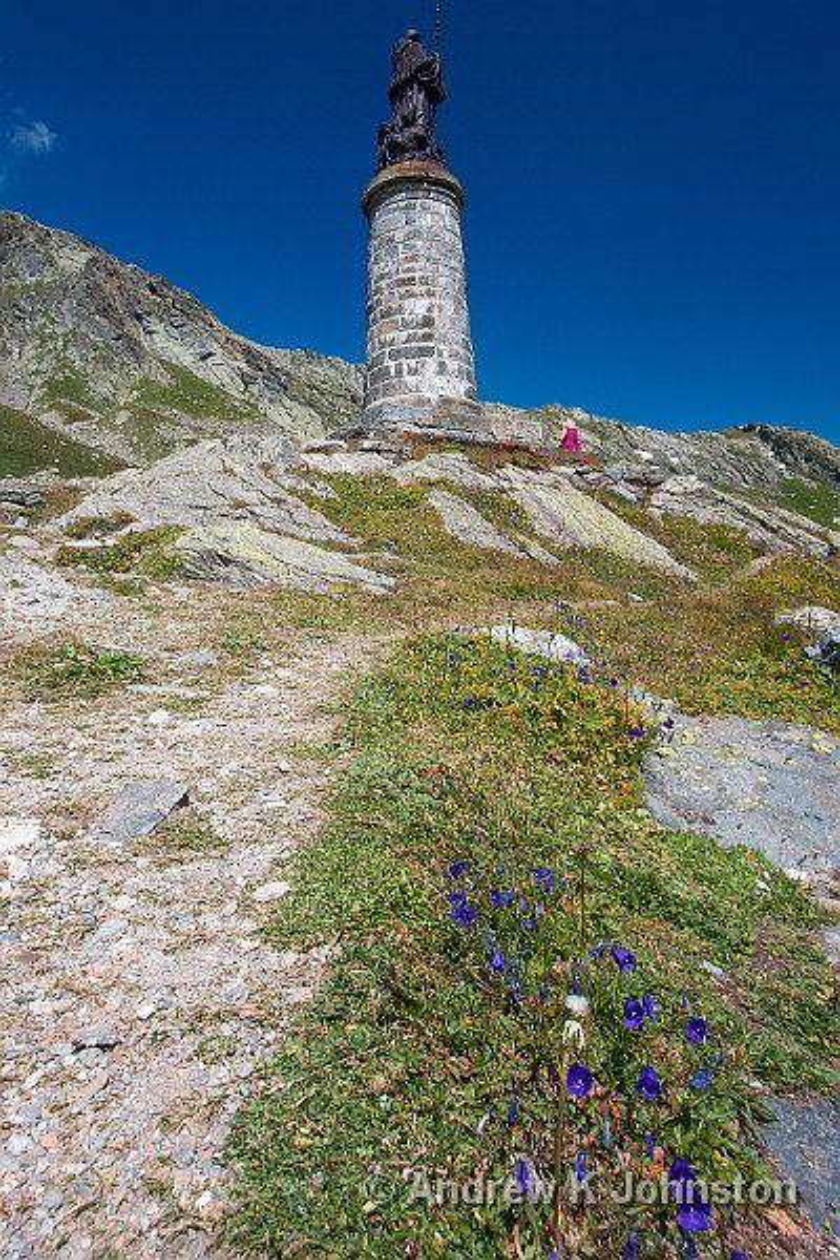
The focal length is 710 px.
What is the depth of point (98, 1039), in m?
3.01
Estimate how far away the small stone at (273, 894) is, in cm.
405.5
